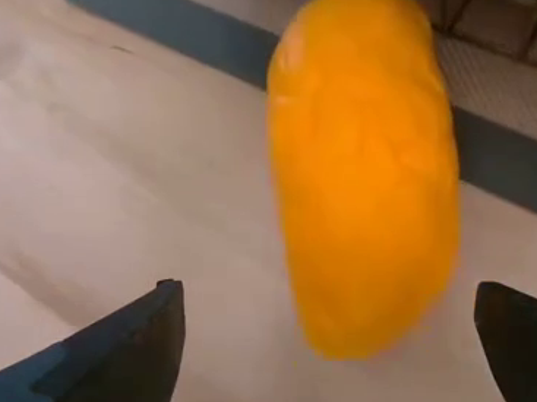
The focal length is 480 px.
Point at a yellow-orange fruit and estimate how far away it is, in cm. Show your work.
Pixel: (360, 120)
Opposite edges: (275, 182), (455, 154)
Apparent span = √((455 − 275)² + (182 − 154)²) = 182 px
Real span ≈ 5.2 cm
Depth = focal length × real span / apparent span = 480 × 5.2 / 182 = 13.7 cm
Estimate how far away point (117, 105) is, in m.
0.21
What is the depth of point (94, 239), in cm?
19.3
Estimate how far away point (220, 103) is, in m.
0.20
